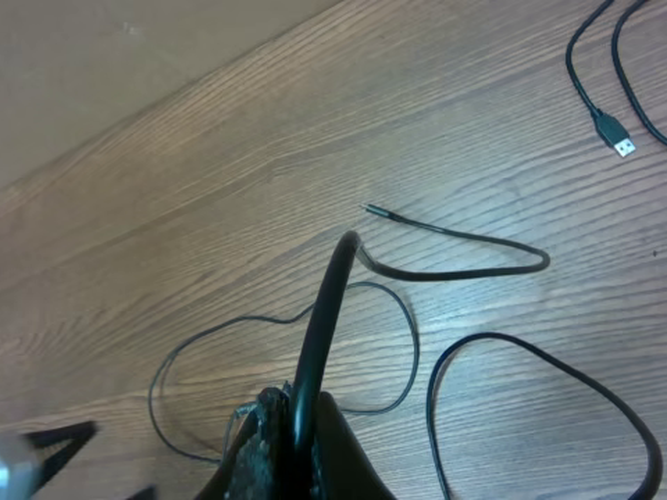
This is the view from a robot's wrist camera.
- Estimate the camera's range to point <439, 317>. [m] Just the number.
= 0.440
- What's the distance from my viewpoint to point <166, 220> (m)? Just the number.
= 0.580
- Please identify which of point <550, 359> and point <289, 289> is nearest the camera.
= point <550, 359>
